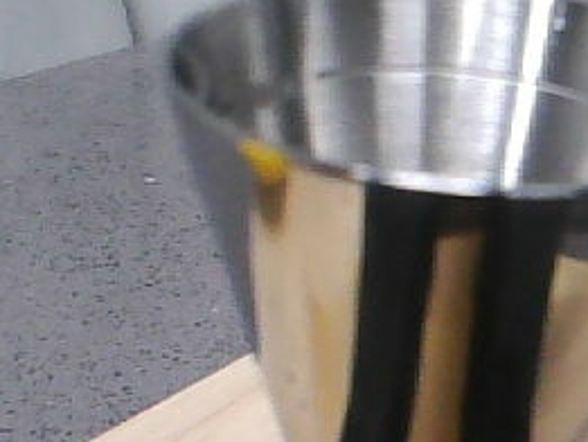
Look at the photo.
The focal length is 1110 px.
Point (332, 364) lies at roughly 78 mm from the camera.
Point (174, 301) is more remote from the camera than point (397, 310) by 317 mm.
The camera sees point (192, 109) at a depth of 79 mm.
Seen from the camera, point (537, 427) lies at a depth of 79 mm.
